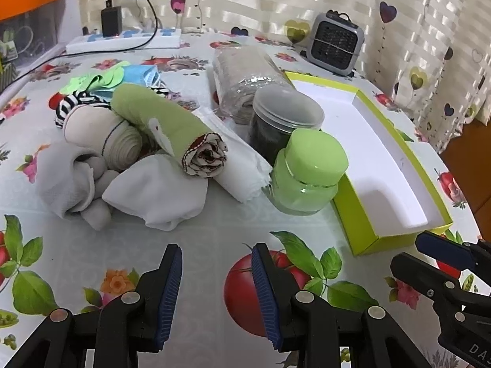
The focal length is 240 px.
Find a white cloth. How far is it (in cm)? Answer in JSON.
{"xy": [155, 196], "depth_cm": 16.3}
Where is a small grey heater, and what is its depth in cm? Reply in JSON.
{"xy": [334, 41], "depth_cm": 42.3}
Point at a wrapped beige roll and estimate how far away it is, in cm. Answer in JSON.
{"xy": [247, 77], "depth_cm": 23.8}
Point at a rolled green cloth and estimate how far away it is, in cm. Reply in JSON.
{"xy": [171, 129], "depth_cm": 15.8}
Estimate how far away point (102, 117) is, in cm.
19.1
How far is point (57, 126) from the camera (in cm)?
24.5
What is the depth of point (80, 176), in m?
0.150
